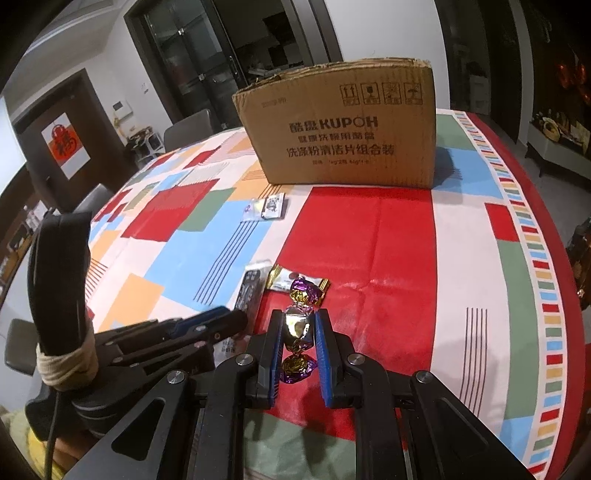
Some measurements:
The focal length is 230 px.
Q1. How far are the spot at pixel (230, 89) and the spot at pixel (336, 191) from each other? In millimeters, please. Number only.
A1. 1711

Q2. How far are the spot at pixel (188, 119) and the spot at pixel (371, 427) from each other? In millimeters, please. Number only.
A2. 1127

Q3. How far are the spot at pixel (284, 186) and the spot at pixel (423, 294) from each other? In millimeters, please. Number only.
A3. 244

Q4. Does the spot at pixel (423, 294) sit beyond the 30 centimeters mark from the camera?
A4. No

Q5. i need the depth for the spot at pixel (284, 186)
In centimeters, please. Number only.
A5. 32.8

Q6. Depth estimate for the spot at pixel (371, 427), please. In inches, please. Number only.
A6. 1.8

